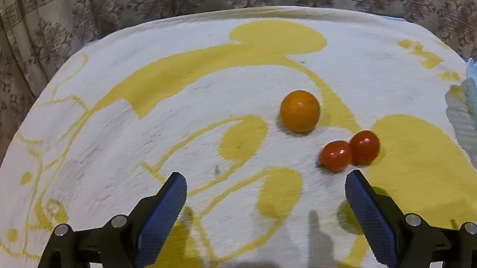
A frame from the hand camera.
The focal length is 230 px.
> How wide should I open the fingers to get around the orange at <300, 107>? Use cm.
3.7 centimeters
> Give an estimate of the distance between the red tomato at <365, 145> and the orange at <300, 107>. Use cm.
6.7 centimeters
